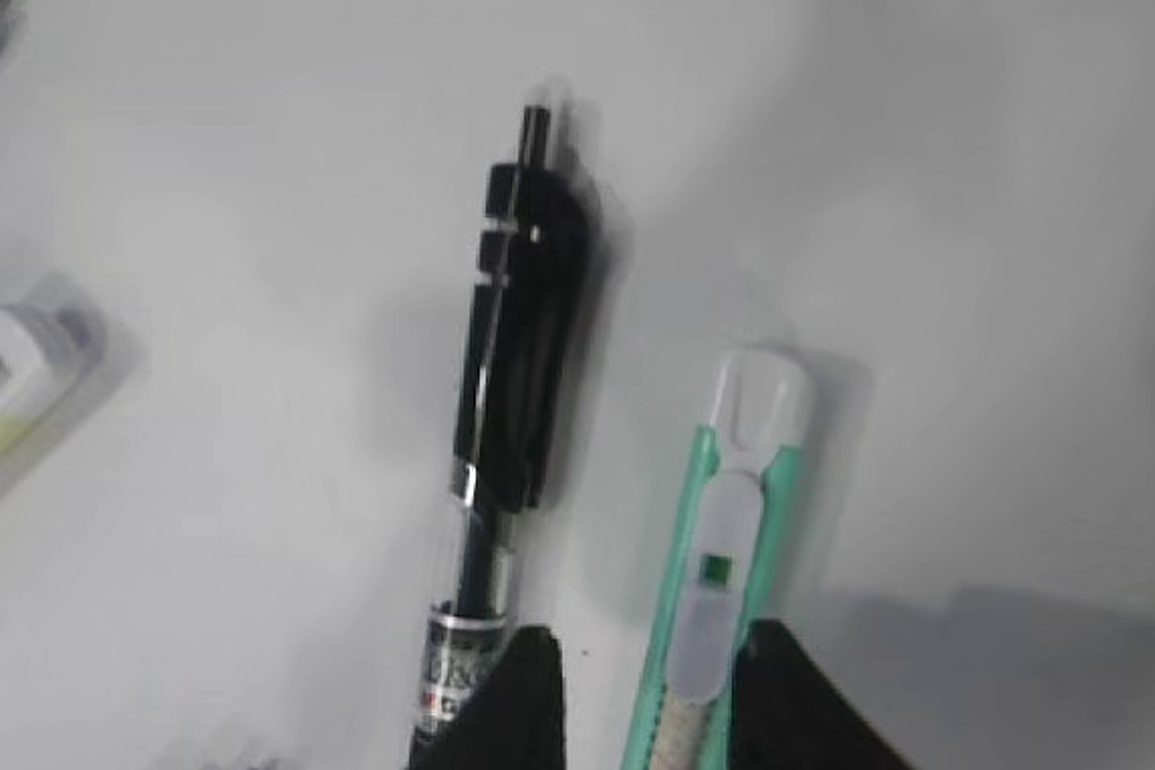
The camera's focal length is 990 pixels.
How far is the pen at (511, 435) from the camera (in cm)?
14.0
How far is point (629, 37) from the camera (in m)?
0.145
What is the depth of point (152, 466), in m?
0.161
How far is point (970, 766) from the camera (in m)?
0.145
